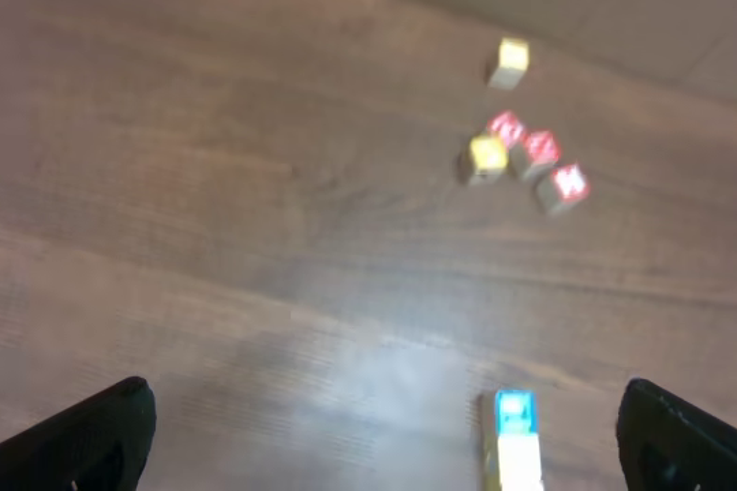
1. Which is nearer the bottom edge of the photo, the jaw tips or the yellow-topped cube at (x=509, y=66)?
The jaw tips.
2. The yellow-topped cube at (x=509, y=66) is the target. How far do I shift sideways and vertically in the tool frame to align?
Right by 13.0 centimetres; up by 3.9 centimetres.
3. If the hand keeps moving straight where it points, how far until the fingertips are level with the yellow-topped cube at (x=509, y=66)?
40.8 centimetres.
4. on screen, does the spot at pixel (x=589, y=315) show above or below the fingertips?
Above.
